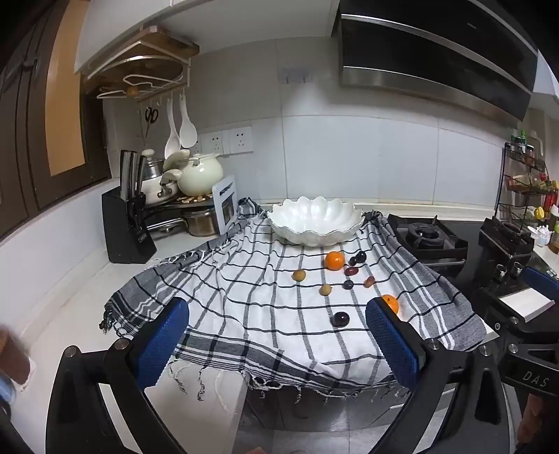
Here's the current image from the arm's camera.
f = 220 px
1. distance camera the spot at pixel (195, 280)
0.467 m
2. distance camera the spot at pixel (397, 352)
0.073 m
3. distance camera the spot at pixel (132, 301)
0.399 m
